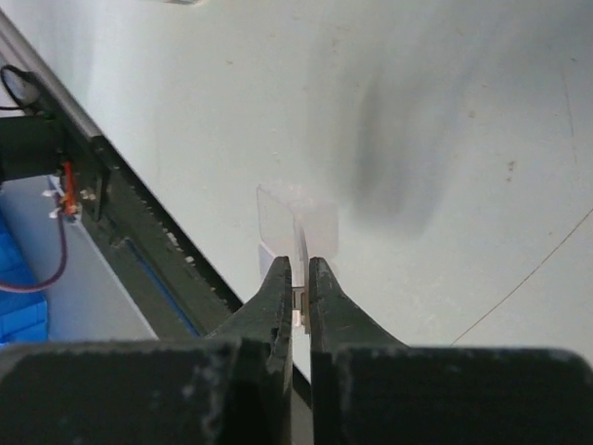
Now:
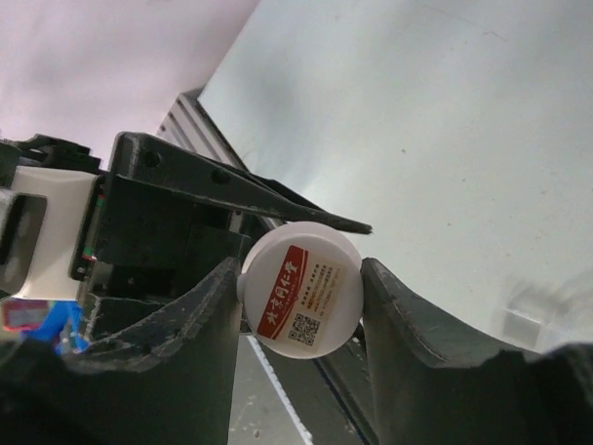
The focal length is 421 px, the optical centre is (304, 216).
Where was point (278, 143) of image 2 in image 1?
[55, 15]
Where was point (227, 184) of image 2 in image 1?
moved
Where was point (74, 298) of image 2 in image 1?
moved
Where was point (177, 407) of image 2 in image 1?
on the gripper
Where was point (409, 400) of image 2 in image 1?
on the gripper
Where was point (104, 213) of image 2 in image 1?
moved
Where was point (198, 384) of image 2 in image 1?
on the gripper
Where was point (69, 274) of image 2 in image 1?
moved
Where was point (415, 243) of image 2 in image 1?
[204, 107]
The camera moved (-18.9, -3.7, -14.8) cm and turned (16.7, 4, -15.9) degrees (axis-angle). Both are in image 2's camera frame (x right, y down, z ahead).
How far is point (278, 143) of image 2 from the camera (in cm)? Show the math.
Same point in image 1: (55, 15)
Lens distortion: small
With the camera's turn undone = (55, 15) rotated by (-16.7, -4, 15.9) degrees = (89, 87)
Shift in x = 89 − 278 = -189 px
Pixels from centre = 89 − 304 = -215 px
Depth = (focal length × move right − pixels from centre × move ahead) ÷ shift = (421 × (-18.9) − (-215) × (-14.8)) ÷ (-189) = (-7956.9 − 3182) ÷ (-189) = -11138.9 ÷ (-189) = 58.9 cm
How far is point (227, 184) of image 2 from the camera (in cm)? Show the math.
Same point in image 1: it moved, so can't triangulate
Estimated depth ≈ 20.4 cm
